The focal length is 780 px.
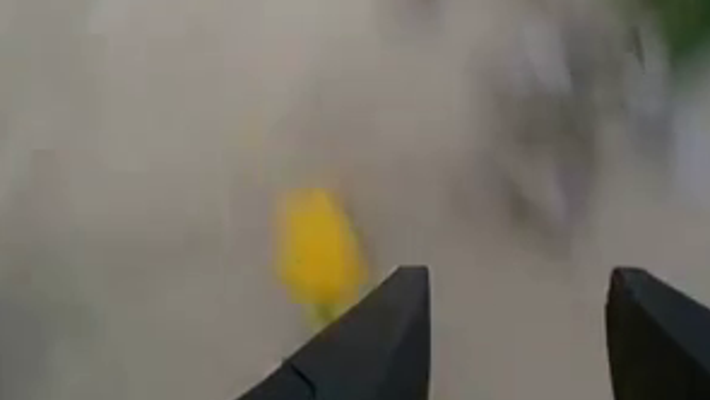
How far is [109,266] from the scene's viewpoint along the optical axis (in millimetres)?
333

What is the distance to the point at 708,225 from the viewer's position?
1.148 feet

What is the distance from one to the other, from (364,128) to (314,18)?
0.168 ft

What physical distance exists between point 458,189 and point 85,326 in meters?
0.167

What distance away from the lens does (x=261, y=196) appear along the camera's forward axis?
1.099 feet

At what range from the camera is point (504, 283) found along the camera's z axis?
34.6cm

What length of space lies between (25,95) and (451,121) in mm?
175

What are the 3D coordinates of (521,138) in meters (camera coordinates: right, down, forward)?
(0.074, -0.027, 0.340)

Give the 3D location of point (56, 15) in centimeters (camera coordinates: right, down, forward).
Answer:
(-12.0, -7.5, 32.2)

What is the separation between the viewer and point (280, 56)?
329mm

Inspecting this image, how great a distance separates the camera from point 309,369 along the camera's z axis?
0.073 meters

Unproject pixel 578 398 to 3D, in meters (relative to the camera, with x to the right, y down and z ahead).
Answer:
(0.103, 0.091, 0.354)

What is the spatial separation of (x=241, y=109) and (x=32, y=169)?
8.7cm

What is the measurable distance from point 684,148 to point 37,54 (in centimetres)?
28.2

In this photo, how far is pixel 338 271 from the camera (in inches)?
12.75

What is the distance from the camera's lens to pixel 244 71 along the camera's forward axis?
0.329m

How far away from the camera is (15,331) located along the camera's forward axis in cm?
33.4

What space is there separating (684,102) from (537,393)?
14.9 cm
